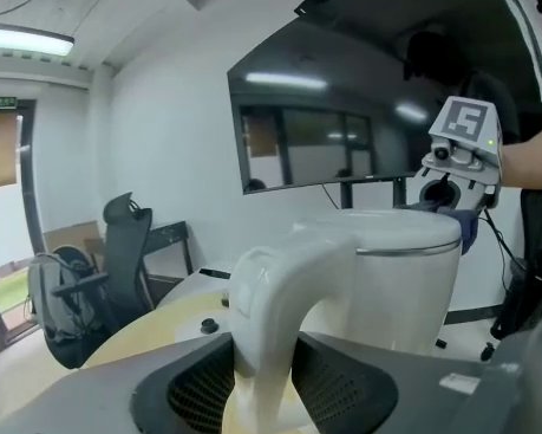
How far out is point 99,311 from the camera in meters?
0.46

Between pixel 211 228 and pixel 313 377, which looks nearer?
pixel 313 377

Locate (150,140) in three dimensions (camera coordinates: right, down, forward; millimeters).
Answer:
(-1023, -695, 1308)

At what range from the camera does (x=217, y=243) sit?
1276mm

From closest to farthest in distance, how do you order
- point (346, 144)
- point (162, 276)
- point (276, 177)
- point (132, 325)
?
point (132, 325) < point (346, 144) < point (276, 177) < point (162, 276)

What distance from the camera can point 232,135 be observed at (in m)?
1.12

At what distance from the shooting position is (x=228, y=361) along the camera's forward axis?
81 mm

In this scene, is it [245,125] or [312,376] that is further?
[245,125]

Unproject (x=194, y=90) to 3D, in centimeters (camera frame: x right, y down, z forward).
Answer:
(-55.1, -96.8, 114.1)

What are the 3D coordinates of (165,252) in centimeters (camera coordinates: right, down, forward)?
(-90.9, 29.5, 136.7)

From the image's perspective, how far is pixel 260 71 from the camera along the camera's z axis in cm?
69.5

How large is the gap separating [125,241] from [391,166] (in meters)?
1.23

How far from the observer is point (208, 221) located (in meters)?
1.27

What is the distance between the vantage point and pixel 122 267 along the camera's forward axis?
2.488ft

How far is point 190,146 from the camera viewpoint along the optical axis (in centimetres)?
121.7

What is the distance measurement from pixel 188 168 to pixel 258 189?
724 millimetres

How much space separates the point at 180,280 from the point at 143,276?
396 mm

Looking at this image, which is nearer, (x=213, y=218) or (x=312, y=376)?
(x=312, y=376)

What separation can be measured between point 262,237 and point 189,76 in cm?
136.3

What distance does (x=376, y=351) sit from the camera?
63 mm

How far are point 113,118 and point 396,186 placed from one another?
247.6 cm

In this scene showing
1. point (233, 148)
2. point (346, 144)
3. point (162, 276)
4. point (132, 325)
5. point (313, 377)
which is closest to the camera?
point (313, 377)

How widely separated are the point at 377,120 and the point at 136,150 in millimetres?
1820
